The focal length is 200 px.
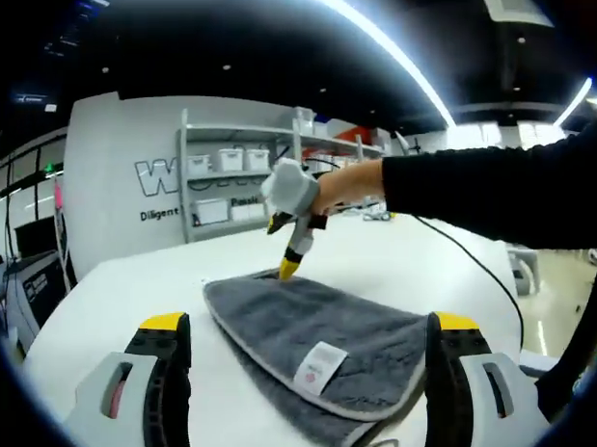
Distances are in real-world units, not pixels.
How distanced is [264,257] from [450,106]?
531.9cm

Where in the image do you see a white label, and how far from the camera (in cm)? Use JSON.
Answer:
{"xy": [319, 363], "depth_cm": 14.7}

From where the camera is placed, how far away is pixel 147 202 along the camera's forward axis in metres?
2.021

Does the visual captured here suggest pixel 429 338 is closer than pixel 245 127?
Yes

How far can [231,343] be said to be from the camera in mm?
229

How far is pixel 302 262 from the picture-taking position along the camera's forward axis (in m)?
0.546

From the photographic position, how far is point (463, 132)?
3.717 m

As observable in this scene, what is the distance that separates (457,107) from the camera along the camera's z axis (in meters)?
3.120

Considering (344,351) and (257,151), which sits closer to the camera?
(344,351)

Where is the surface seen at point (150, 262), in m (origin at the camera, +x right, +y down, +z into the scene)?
(-0.575, 0.149, 0.633)

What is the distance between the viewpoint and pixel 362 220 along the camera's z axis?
46.48 inches

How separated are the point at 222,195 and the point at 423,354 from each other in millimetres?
2848

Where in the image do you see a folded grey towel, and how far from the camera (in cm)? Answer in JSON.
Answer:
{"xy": [283, 308], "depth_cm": 27.0}

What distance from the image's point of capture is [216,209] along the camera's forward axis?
2296 millimetres

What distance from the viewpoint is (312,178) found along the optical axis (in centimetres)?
30.1

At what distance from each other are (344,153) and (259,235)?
3.709m

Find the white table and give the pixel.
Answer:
[128, 284]

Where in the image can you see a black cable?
[484, 269]

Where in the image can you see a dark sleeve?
[495,188]

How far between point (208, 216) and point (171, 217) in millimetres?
570

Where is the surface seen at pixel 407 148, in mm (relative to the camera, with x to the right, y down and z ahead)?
(1125, -781, 1805)

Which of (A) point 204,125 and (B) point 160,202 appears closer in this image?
(A) point 204,125
